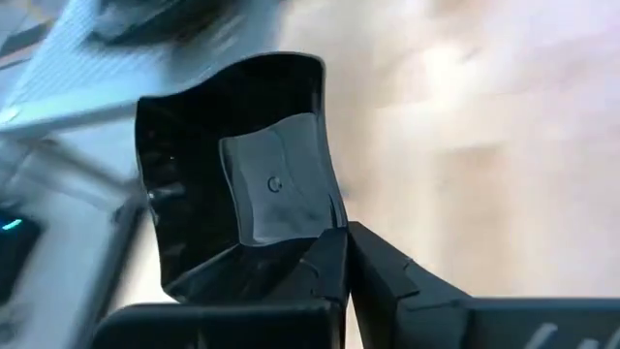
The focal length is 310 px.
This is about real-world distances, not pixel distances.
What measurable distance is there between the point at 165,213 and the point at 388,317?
10.2 centimetres

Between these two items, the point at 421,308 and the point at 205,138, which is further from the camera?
the point at 205,138

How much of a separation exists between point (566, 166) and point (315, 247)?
0.208m

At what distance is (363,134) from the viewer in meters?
0.278

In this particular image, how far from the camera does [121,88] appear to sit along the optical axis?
0.555ft

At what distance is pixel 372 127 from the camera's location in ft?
0.911

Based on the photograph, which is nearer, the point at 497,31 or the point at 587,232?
the point at 587,232

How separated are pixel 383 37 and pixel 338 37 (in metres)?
0.051

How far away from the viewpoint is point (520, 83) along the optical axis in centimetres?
24.2

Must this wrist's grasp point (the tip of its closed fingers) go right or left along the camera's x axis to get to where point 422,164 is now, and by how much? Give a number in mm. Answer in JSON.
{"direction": "right", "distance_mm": 76}

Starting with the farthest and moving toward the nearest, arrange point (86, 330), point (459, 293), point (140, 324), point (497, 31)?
1. point (86, 330)
2. point (497, 31)
3. point (459, 293)
4. point (140, 324)

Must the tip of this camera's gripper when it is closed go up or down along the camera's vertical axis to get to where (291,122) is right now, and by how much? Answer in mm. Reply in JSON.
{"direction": "up", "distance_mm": 41}

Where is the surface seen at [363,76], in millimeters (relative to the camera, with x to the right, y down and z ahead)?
(50, -99, 307)

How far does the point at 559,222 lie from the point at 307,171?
0.174 meters

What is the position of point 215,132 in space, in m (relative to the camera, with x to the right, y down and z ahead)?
(-0.042, -0.019, 0.134)

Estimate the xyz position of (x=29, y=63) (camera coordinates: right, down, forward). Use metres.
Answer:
(-0.215, -0.087, 0.236)

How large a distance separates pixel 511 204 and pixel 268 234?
0.559 ft

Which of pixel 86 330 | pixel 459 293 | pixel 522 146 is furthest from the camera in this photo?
pixel 86 330

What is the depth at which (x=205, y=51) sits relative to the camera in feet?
0.512

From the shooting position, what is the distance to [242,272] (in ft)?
0.408

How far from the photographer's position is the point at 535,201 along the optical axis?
204 mm

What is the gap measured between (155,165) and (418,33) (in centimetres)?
27.6

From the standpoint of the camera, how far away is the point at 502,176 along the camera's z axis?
0.716 ft

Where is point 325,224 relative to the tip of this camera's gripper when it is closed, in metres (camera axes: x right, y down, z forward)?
(-0.005, -0.001, 0.013)

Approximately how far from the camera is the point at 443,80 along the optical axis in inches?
10.63

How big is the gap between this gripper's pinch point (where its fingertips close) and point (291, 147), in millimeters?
40

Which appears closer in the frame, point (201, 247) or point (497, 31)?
point (201, 247)
